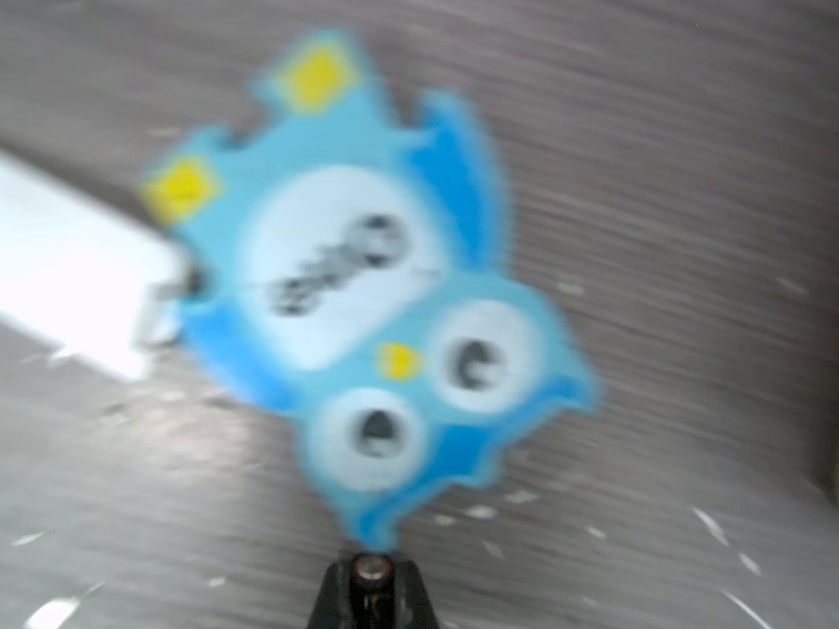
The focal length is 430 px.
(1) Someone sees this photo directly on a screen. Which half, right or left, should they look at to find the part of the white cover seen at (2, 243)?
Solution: left
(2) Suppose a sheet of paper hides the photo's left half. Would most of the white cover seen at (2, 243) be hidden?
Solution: yes
